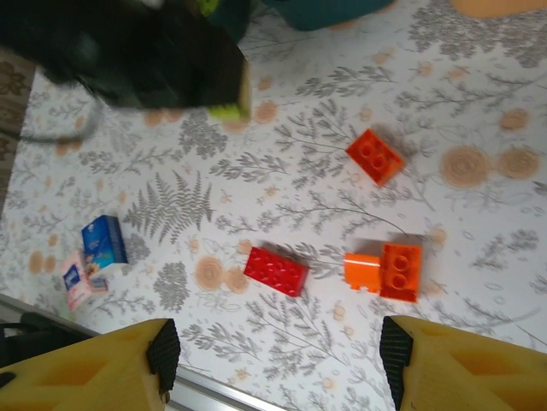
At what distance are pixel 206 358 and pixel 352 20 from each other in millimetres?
415

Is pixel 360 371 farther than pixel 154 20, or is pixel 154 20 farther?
pixel 360 371

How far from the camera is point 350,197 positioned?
33.8 cm

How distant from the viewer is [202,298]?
0.397m

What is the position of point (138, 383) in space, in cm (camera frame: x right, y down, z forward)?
(-2.8, 3.7, 6.8)

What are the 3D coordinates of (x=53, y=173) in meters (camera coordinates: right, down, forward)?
(-0.386, -0.055, 0.573)

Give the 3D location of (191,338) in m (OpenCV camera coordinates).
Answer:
(-0.101, 0.158, 0.395)

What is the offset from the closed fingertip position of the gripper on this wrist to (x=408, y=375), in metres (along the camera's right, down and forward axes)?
(0.030, 0.004, -0.016)

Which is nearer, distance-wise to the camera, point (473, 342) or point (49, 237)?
point (473, 342)

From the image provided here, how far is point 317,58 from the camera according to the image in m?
0.380

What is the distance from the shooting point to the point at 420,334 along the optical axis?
7.6 centimetres

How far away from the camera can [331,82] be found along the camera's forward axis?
36.8 cm

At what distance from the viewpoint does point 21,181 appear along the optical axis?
2.018ft

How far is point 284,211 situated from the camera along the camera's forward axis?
0.368 meters

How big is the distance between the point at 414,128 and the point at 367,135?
0.047m

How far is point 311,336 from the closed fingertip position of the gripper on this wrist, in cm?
26.0

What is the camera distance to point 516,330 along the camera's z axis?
0.262 metres

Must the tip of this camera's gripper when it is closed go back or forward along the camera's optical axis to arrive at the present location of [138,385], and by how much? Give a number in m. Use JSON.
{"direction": "back", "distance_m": 0.025}

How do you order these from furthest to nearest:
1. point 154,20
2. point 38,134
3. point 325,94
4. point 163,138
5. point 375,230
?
point 38,134
point 163,138
point 325,94
point 375,230
point 154,20

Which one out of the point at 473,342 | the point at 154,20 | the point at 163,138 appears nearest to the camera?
the point at 473,342

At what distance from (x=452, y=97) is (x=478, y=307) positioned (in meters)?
0.190

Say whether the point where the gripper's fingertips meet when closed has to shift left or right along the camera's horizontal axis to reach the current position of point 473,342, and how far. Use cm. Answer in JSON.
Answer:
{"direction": "right", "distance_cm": 4.2}

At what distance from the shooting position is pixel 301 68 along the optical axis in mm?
387

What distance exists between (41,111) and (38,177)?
132 millimetres

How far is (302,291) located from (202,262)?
13.3cm

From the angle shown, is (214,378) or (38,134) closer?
(214,378)

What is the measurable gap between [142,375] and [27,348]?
1.636 ft
